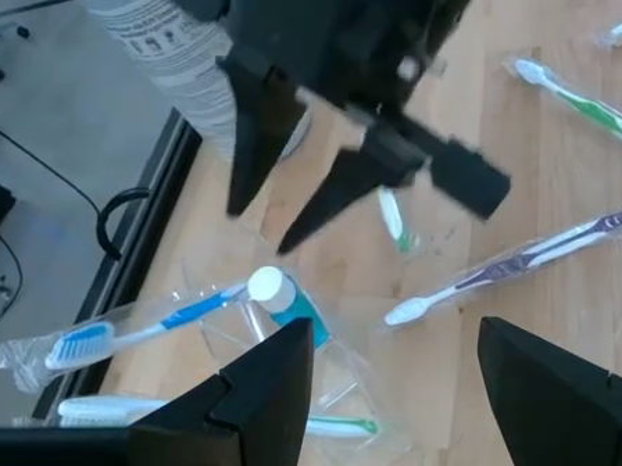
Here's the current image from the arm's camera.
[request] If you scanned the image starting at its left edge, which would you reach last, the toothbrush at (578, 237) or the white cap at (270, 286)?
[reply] the toothbrush
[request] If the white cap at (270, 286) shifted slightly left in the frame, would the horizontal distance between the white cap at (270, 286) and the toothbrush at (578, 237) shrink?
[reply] no
